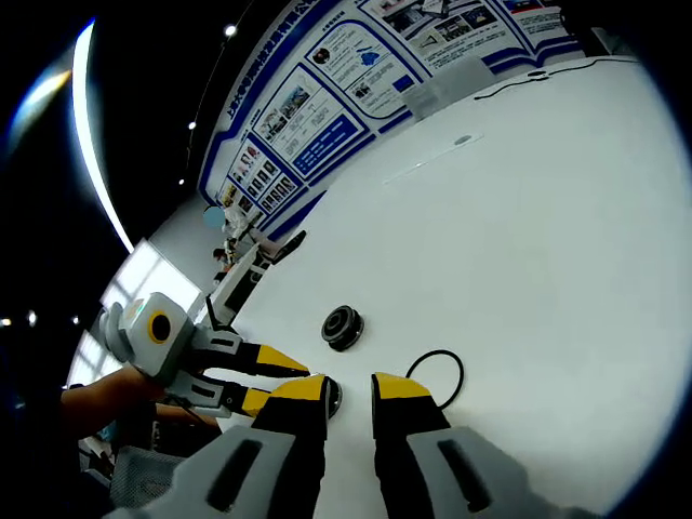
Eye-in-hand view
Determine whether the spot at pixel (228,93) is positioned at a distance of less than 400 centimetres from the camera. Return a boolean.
True

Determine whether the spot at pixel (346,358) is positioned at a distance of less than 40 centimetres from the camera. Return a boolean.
True

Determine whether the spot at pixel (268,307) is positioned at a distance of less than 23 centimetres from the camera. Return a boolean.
False

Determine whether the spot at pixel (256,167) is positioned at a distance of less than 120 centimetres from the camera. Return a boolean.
False

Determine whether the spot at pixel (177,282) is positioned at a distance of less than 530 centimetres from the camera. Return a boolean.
True

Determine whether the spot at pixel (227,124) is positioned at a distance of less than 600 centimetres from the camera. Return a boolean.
True

